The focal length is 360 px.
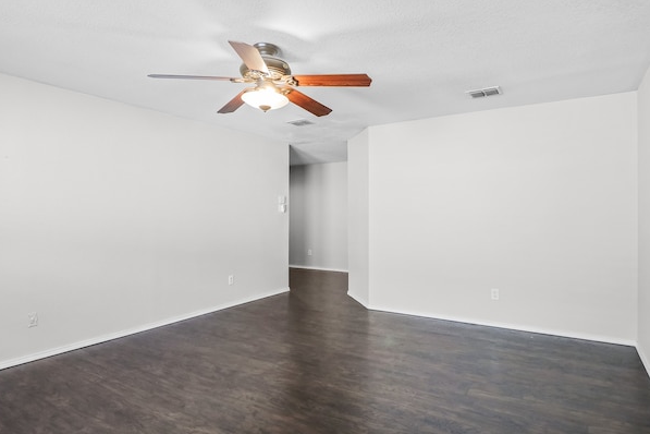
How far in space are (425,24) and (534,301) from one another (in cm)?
312

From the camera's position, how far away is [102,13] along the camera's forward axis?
2.10 metres

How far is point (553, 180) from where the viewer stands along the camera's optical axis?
12.1 feet

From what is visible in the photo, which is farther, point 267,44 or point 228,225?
point 228,225

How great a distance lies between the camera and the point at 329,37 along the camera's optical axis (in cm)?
233

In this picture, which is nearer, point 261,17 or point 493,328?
point 261,17

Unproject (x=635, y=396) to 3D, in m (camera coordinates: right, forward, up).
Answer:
(2.15, 2.44, -1.24)

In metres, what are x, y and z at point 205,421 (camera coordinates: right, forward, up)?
(-0.73, 2.23, -1.25)

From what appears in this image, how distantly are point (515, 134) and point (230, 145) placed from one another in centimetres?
358

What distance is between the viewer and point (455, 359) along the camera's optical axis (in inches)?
123

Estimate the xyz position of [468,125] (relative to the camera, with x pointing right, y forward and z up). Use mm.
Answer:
(1688, 4148, 1068)

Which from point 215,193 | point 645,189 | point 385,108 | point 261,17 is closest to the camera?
point 261,17

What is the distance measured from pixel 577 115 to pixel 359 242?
2.96 metres

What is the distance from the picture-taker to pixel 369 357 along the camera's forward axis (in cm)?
319

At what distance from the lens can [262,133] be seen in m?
5.24

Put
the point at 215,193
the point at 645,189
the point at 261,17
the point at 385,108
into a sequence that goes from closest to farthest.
the point at 261,17
the point at 645,189
the point at 385,108
the point at 215,193

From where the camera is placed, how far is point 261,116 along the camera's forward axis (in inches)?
169

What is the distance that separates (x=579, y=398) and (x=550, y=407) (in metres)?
0.29

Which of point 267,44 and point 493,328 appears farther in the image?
point 493,328

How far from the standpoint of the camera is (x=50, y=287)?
10.9 feet

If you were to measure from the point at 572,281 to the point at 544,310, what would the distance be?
1.33ft

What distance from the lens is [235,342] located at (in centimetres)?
358

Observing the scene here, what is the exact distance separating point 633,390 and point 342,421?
83.3 inches
